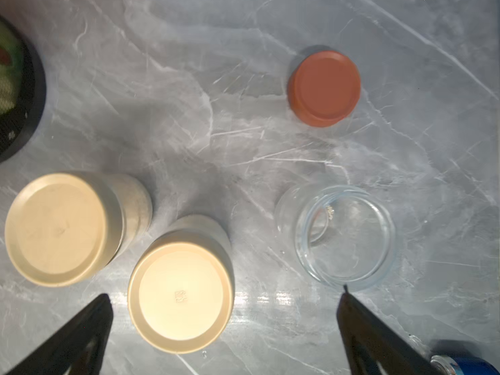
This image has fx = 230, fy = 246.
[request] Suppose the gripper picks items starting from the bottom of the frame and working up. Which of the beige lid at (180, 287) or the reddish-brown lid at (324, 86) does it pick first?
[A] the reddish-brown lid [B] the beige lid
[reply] B
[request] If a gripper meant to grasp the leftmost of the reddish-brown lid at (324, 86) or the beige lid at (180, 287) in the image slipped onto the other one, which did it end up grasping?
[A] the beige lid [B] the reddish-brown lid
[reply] B
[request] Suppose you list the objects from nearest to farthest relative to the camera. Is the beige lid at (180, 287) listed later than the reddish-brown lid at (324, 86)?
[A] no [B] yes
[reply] A
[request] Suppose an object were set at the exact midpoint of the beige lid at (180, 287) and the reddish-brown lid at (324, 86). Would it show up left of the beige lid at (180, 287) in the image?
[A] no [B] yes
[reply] A
